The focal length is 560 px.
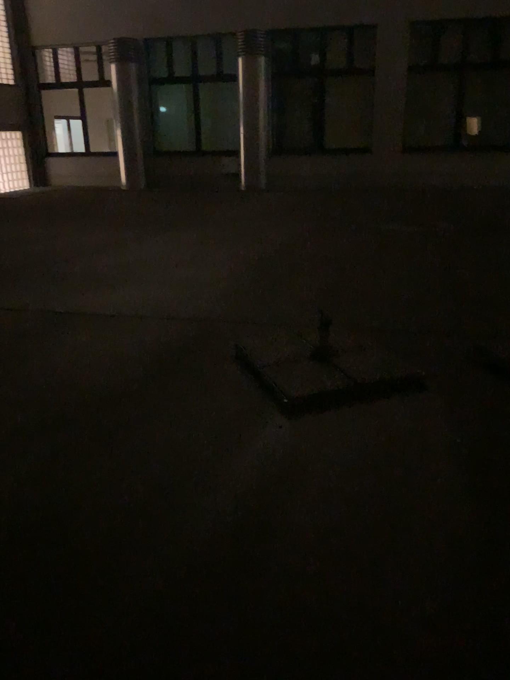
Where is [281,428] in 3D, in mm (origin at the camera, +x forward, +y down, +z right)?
(2801, 472, 137)

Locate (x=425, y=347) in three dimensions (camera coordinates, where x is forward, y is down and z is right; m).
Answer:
(3.67, 0.10, 1.11)

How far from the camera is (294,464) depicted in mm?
2496

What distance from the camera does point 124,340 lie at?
3.93 meters

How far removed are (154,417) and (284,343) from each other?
1.05 m

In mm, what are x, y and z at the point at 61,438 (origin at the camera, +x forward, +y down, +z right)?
(2756, 516, -941)

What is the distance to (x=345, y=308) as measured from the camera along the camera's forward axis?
445 centimetres

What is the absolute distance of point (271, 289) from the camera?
16.3ft

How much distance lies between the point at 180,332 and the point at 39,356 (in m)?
0.96

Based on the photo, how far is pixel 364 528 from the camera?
2100mm

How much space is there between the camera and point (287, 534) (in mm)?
2082

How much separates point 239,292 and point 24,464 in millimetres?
2712

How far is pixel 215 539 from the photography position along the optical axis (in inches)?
81.3

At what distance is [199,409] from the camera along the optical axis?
299 centimetres

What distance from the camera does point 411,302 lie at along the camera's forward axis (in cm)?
458

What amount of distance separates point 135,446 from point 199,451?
0.31 meters
